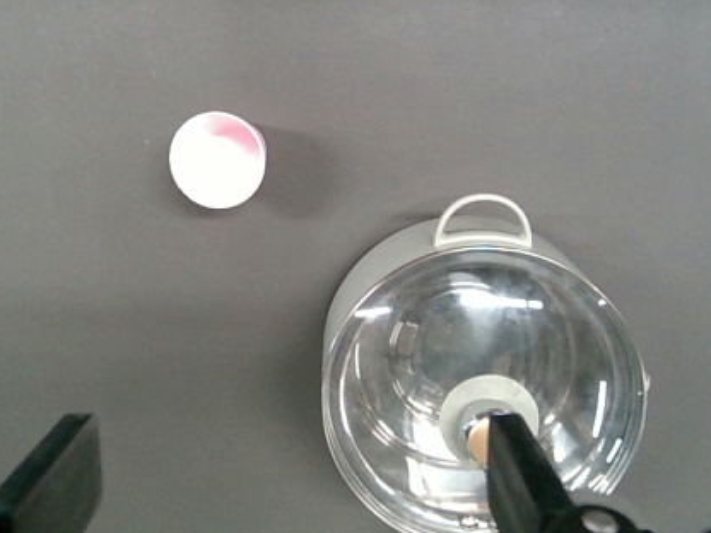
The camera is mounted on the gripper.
Question: Grasp planning: width of the cup near (219,158) in cm?
Answer: 7.8 centimeters.

